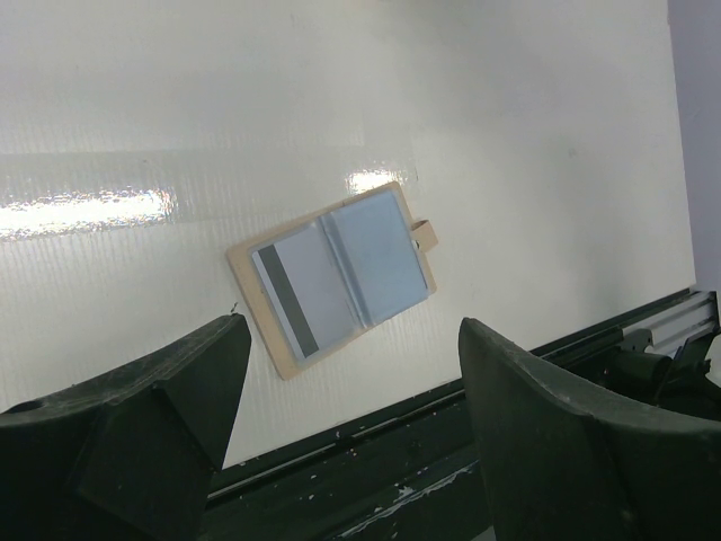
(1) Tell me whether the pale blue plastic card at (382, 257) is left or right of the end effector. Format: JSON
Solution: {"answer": "right"}
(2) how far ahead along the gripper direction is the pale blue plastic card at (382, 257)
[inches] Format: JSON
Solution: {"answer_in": 5.9}
